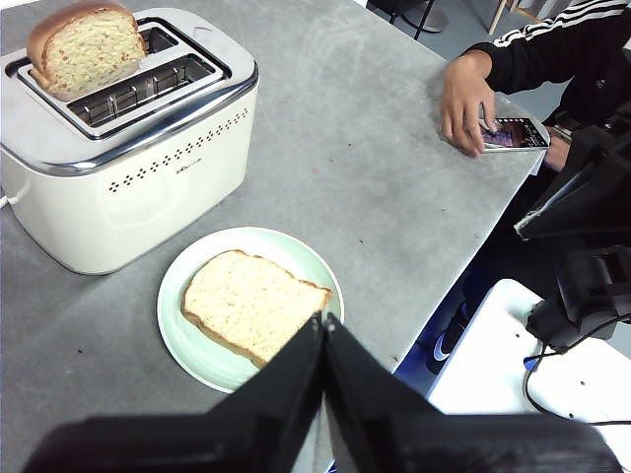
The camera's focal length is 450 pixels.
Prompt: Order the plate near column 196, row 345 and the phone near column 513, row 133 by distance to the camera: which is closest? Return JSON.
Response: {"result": "plate"}

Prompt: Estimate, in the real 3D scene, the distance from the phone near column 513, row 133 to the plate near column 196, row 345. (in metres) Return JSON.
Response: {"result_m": 0.678}

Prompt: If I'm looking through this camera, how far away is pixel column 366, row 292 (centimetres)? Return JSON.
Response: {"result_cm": 55.8}

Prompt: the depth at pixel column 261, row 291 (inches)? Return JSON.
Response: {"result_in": 20.0}

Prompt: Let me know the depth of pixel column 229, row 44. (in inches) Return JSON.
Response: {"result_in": 18.8}

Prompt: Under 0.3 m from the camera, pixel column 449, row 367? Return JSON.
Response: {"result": false}

